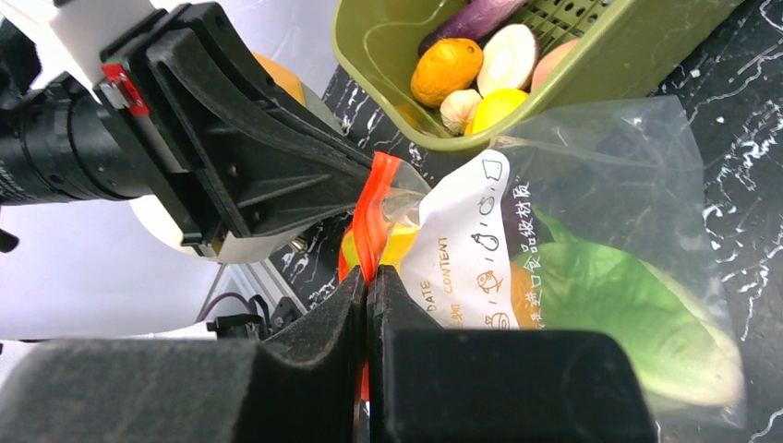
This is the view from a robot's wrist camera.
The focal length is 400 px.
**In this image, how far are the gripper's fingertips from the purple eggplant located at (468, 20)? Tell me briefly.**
The purple eggplant located at (468, 20) is located 37.6 cm from the end effector's fingertips.

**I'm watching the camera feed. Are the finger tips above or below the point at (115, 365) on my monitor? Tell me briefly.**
The finger tips appear above the point at (115, 365) in the image.

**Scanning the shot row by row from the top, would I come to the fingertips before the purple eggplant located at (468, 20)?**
No.

